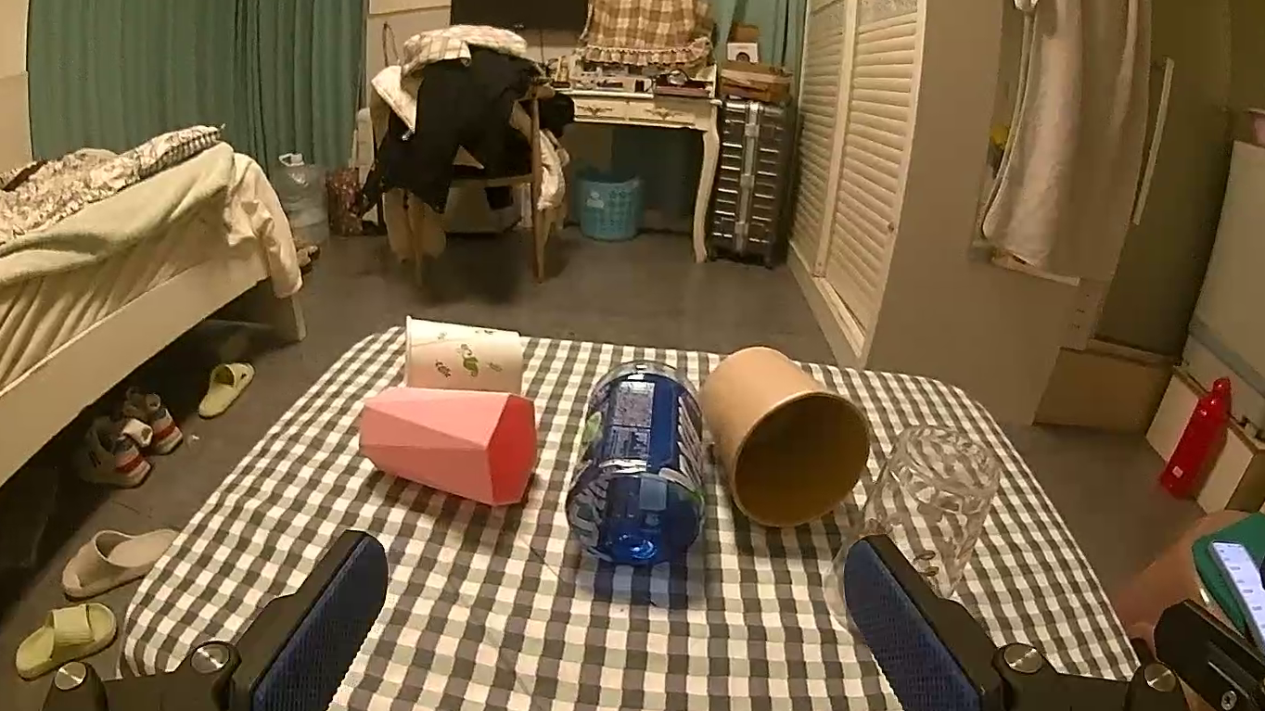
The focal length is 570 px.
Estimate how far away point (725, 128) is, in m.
2.205
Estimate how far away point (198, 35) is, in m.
2.209
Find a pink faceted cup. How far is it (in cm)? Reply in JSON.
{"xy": [451, 443], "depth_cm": 29.8}
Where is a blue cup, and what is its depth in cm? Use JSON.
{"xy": [636, 468], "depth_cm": 26.4}
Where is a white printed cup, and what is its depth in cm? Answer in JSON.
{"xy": [465, 355], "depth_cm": 38.1}
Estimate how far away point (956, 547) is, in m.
0.209
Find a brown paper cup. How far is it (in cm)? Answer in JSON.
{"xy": [786, 436], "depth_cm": 35.3}
